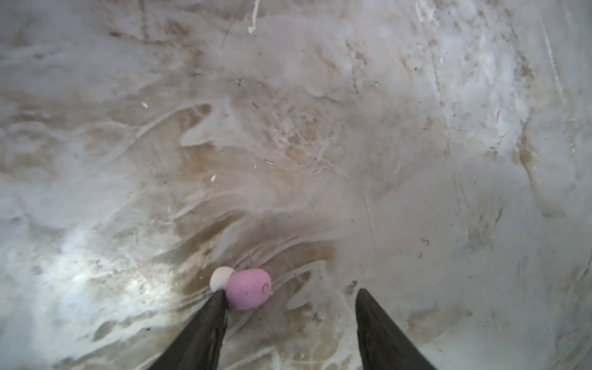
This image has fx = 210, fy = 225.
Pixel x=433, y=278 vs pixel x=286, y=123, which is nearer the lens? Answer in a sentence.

Between pixel x=433, y=278 and pixel x=286, y=123, the one more in the foreground is pixel x=286, y=123.

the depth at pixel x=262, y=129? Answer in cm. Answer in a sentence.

Pixel x=262, y=129 sits 10.4 centimetres from the camera.

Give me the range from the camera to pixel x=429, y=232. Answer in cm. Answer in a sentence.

Pixel x=429, y=232 has a depth from the camera of 13.6 centimetres.

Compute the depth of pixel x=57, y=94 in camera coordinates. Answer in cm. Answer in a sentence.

Measured from the camera, pixel x=57, y=94 is 8.1 centimetres away.

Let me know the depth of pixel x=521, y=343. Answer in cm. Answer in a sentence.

Pixel x=521, y=343 sits 16.7 centimetres from the camera.

